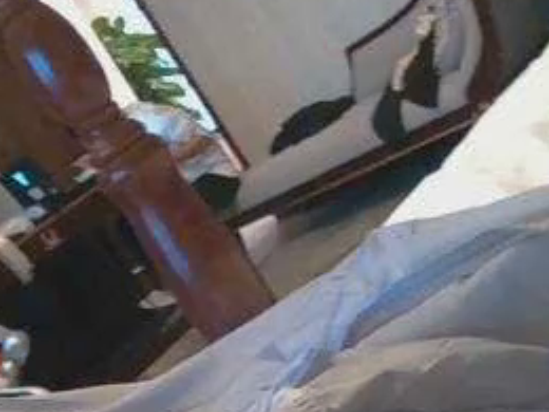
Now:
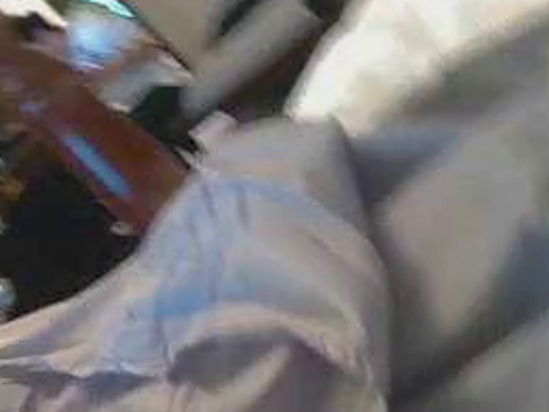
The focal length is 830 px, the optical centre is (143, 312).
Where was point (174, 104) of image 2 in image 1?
[232, 197]
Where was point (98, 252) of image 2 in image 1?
[120, 323]
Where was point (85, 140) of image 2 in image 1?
[161, 217]
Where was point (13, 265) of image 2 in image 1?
[35, 315]
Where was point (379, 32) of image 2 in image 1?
[483, 181]
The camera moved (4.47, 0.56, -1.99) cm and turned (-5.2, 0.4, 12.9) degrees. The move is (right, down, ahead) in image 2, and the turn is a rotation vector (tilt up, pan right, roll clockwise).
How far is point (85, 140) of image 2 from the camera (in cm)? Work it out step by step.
Match in image 1: (161, 217)
Lens distortion: small
Without the rotation = (161, 217) rotated by (5.2, -0.4, -12.9) degrees = (125, 139)
Shift in x = 125 - 85 = 40 px
Pixels from centre = 125 - 143 = -18 px
Depth = (focal length · move right - pixels from centre · move ahead) / shift = (830 · 4.47 - (-18) · (-1.99)) / 40 = (3710.1 - 35.82) / 40 = 3674.28 / 40 = 91.9 cm
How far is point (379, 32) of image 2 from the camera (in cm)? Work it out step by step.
Match in image 1: (483, 181)
Lens distortion: small
Without the rotation = (483, 181) rotated by (5.2, -0.4, -12.9) degrees = (437, 29)
Shift in x = 437 - 379 = 58 px
Pixels from centre = 437 - 143 = 294 px
Depth = (focal length · move right - pixels from centre · move ahead) / shift = (830 · 4.47 - 294 · (-1.99)) / 58 = (3710.1 - (-585.06)) / 58 = 4295.16 / 58 = 74.1 cm
